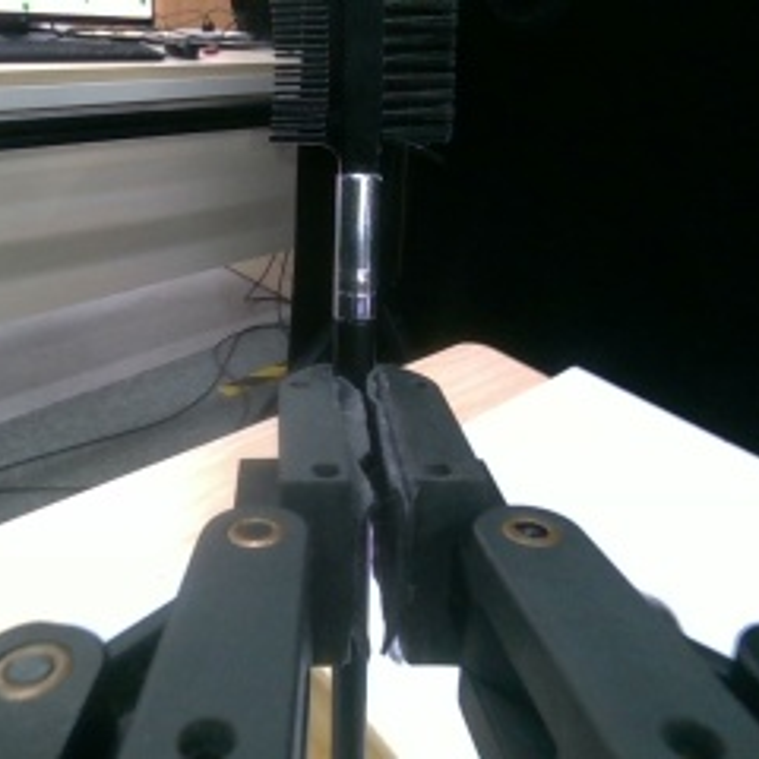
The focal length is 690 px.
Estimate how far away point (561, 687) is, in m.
0.054
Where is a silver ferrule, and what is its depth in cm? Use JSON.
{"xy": [355, 185], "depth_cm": 10.6}
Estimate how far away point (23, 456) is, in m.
1.479
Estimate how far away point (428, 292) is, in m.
1.423
